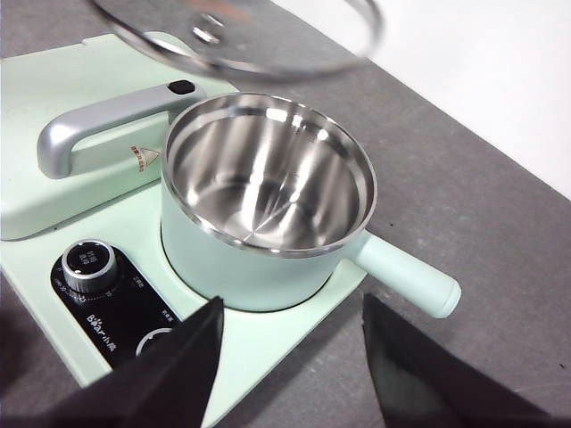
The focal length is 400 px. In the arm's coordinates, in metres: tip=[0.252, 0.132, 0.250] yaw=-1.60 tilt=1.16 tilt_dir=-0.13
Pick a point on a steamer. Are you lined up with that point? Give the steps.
Steamer: pixel (268, 201)
Going straight down, the gripper lands: below the picture
Error right in the picture ≈ 0.011 m
Error up in the picture ≈ 0.196 m
Picture right, in the arm's axes = (cos(yaw), sin(yaw)) = (cos(-1.60), sin(-1.60)) = (-0.029, -1.000)
Picture up, in the arm's axes = (-sin(yaw), cos(yaw)) = (1.000, -0.029)
Move = error right × picture right + error up × picture up = 0.011 × (-0.029, -1.000) + 0.196 × (1.000, -0.029) = (0.196, -0.017) m
New position = tip + move = (0.252, 0.132) + (0.196, -0.017) = (0.448, 0.115) m
Length of the move = √(0.196² + (-0.017)²) = 0.197 m
Lined up (within 0.02 m)? 0.197 ≥ 0.02, so no
